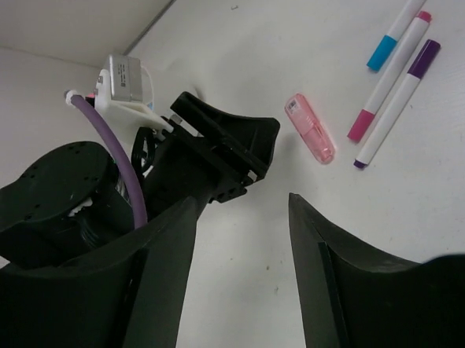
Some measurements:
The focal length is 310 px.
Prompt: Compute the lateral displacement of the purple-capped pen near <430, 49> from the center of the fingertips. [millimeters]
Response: 151 to the right

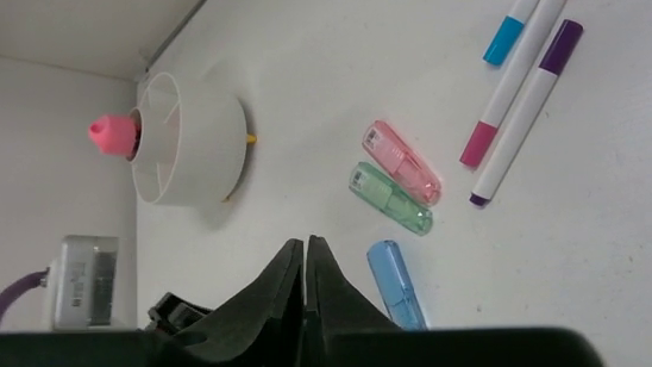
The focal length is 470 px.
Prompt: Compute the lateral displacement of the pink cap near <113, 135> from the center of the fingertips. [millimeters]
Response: 209 to the left

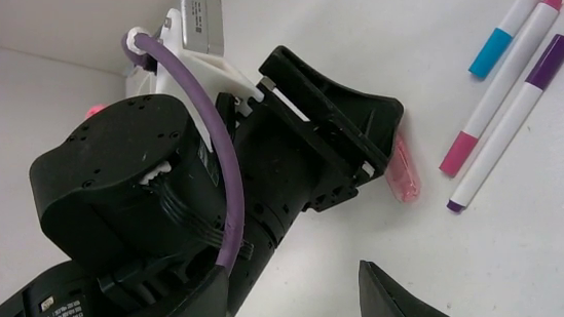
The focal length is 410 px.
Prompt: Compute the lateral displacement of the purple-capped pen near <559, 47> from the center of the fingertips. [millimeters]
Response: 155 to the right

